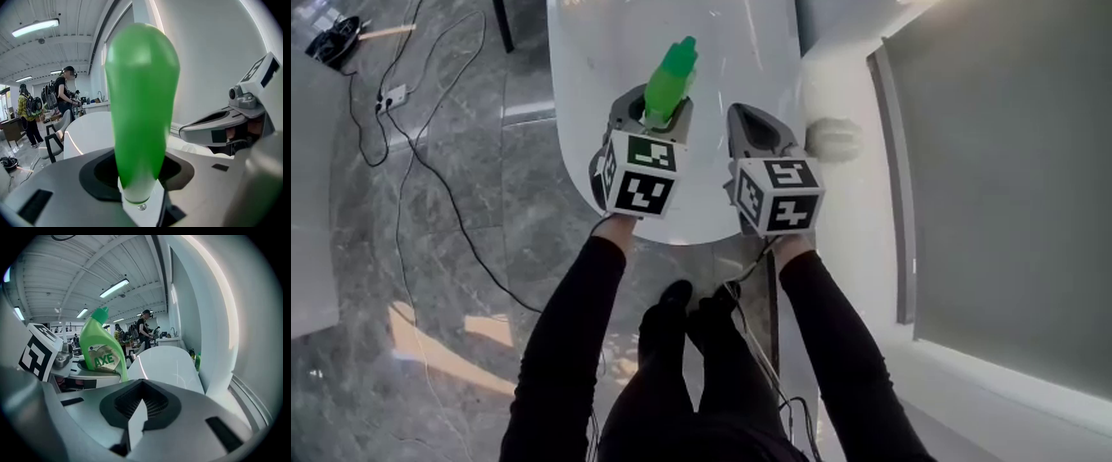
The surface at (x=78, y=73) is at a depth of 9.0 feet.
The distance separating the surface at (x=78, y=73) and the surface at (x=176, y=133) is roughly 15.0 feet.
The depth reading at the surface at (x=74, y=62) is 7.5 feet.
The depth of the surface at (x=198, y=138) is 0.3 feet.
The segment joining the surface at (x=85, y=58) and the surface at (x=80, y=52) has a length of 1.9 feet.
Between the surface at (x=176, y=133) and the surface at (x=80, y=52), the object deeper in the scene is the surface at (x=80, y=52).
